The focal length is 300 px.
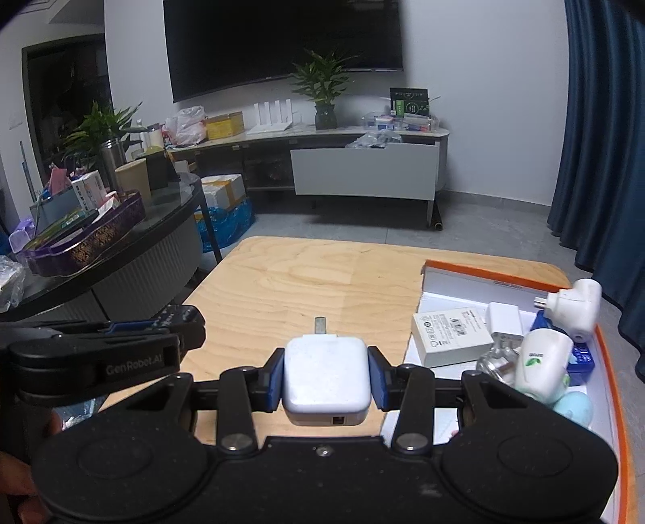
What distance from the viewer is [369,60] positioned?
115.9 centimetres

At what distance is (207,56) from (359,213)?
4.268 feet

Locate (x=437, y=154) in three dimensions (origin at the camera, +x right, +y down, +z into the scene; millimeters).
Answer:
(431, -498, 1030)

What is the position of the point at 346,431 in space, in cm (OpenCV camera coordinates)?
(1.9, 13.0, 24.2)

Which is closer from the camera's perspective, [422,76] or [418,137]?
[418,137]

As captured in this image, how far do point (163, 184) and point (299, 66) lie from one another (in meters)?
0.88

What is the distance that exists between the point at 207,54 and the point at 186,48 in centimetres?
17.6

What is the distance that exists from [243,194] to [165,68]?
1.18 m

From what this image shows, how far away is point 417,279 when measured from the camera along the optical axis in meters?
0.41

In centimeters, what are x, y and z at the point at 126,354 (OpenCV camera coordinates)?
(-8.1, 2.9, 10.1)

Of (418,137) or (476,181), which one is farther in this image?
(476,181)

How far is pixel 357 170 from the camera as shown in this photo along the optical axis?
1147mm

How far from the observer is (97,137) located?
630 mm

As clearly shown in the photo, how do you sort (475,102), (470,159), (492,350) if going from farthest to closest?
(470,159) > (475,102) > (492,350)

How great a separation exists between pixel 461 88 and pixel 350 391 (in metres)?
1.64

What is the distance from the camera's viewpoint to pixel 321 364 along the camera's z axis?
123mm

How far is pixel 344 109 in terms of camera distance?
1418 millimetres

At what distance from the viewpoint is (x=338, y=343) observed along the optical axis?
0.432ft

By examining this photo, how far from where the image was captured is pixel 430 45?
3.555ft

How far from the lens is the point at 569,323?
9.20 inches

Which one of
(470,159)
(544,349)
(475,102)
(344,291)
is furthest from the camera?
(470,159)

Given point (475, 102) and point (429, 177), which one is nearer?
point (429, 177)

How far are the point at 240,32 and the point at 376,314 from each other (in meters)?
1.69
